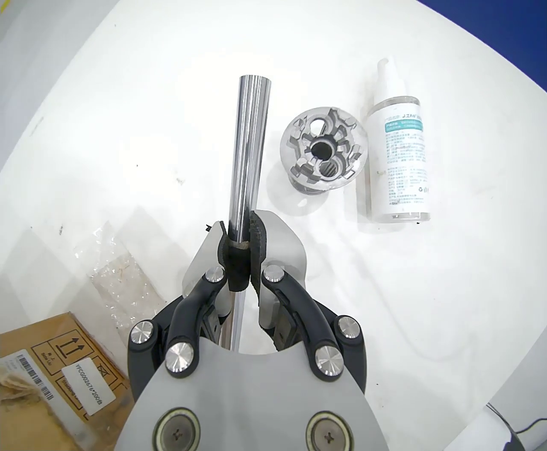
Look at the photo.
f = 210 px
Tell me the distance from the viewpoint to the spot at pixel (91,169). [metres] No need to be exact. Use a full sentence.
=> As far as I can tell, the spot at pixel (91,169) is 0.23 meters from the camera.
depth of the spot at pixel (379,222) relative to the spot at pixel (412,104), how much more
[metres] No need to be exact. Use a full sentence.
=> How much farther the spot at pixel (379,222) is than the spot at pixel (412,104) from the camera: 0.03 meters.
The spot at pixel (313,40) — depth? [metres] No need to be exact. Use a full sentence.
=> The camera sees the spot at pixel (313,40) at a depth of 0.20 meters.
Which is further into the scene, the spot at pixel (107,98) or the spot at pixel (343,378)? Use a full sentence.
=> Of the spot at pixel (107,98) and the spot at pixel (343,378), the one with the larger depth is the spot at pixel (107,98).
How far back from the lens is the spot at pixel (231,143)? [metres] No need to be exact. Use a full sentence.
=> The image puts the spot at pixel (231,143) at a depth of 0.21 meters.
Between the spot at pixel (343,378) and the spot at pixel (412,104), what's the distance? [metres] No need to be exact. Use a full sentence.
=> A string stretched from the spot at pixel (343,378) to the spot at pixel (412,104) would measure 0.18 meters.
